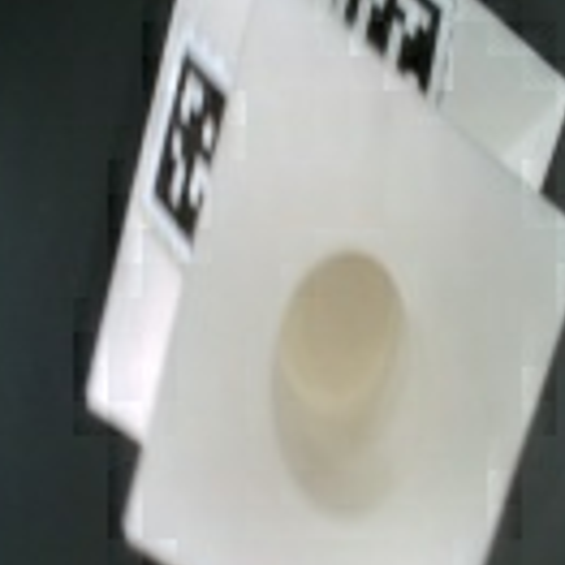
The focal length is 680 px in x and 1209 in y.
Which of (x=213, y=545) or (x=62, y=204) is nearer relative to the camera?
(x=213, y=545)

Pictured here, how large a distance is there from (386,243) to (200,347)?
0.097 ft

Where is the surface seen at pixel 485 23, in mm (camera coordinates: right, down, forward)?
(44, -32, 149)

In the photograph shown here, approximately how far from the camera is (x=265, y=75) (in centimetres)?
9.9

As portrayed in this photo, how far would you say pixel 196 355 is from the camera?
10.5 cm

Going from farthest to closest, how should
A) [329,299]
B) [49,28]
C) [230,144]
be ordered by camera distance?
1. [49,28]
2. [329,299]
3. [230,144]

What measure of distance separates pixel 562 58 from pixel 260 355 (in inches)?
3.95

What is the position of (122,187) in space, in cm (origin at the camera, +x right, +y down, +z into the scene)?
(-3.9, -1.3, 16.7)

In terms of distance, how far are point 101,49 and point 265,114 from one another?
76mm

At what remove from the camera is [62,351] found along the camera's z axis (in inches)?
6.80

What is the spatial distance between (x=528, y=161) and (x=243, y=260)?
0.267ft

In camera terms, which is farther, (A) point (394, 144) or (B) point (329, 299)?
(B) point (329, 299)

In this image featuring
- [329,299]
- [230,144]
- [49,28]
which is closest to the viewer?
[230,144]

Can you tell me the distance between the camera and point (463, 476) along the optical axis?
0.356 ft

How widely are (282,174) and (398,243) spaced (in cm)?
1.9

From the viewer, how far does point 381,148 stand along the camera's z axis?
10.1 cm

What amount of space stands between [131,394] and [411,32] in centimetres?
7.8

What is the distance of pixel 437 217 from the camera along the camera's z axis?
0.103 meters

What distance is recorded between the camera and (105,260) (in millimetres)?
170

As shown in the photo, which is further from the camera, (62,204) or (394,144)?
(62,204)

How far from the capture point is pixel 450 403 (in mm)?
107

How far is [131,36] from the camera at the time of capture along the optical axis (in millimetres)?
162

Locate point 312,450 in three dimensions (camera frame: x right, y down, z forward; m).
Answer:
(0.005, 0.016, 0.117)
